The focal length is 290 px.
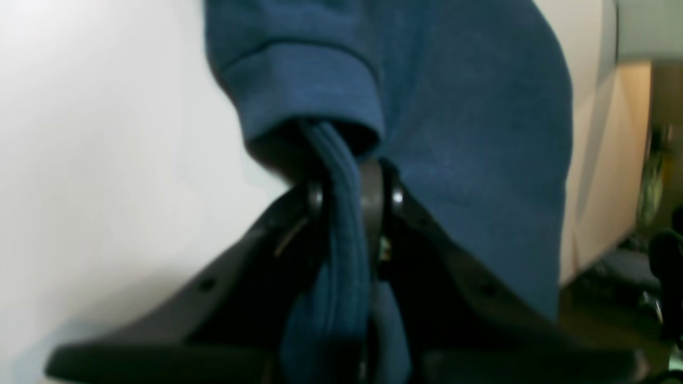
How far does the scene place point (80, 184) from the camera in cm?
8.8

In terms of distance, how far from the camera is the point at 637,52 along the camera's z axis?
1.136ft

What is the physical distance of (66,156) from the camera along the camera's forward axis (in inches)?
3.35

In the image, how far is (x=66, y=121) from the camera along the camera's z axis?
0.275ft

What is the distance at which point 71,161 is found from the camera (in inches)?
3.38

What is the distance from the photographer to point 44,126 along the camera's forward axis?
8.1 centimetres

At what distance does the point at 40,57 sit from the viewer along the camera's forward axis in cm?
7.9

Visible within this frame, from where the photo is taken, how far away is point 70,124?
0.085m

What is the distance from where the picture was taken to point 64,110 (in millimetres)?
83
